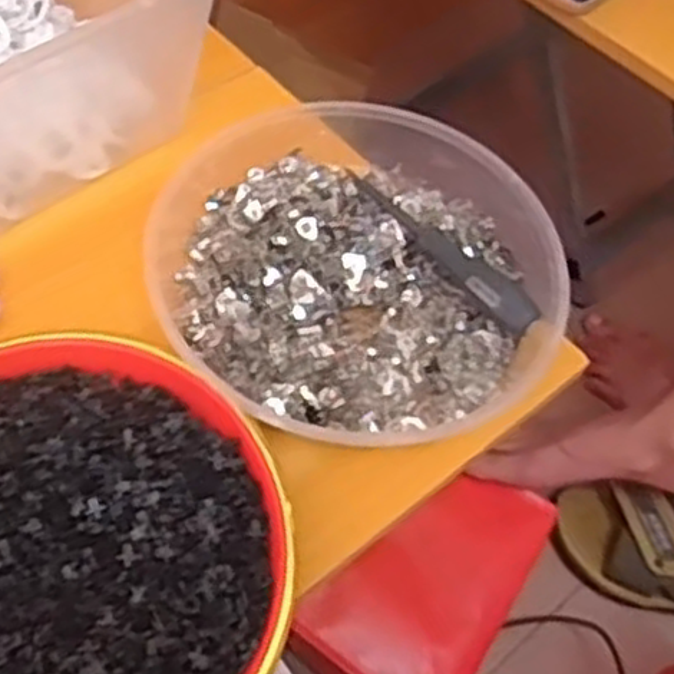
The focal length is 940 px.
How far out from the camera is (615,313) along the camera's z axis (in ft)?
4.613

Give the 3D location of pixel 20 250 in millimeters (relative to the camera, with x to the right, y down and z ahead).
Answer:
(-188, -51, 539)

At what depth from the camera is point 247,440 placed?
1.546ft

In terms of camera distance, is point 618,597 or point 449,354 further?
point 618,597

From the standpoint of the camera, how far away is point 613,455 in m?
0.897

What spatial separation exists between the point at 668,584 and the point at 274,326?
0.605 meters

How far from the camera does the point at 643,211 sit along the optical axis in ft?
4.251

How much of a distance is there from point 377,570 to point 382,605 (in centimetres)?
3.1

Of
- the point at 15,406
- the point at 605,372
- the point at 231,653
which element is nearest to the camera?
the point at 231,653

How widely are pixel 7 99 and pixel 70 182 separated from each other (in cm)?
6.4

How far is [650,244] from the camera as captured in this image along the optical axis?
1.319 metres

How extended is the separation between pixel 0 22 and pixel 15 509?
1.099ft

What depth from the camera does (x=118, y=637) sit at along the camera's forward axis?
1.391 feet

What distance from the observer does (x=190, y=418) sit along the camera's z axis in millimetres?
475

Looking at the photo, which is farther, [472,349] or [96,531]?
[472,349]

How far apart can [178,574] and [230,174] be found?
0.848 feet

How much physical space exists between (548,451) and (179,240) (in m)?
0.488

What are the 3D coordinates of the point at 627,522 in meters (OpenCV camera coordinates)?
(0.275, 0.175, 0.984)

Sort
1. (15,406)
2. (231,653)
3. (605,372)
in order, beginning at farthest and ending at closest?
(605,372), (15,406), (231,653)

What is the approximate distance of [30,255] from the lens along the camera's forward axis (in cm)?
53.8

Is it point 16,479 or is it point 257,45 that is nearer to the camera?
point 16,479

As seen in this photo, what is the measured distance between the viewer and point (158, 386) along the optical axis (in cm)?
48.9

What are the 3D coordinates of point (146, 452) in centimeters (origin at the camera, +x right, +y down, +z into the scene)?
(-9.4, 5.6, 46.3)
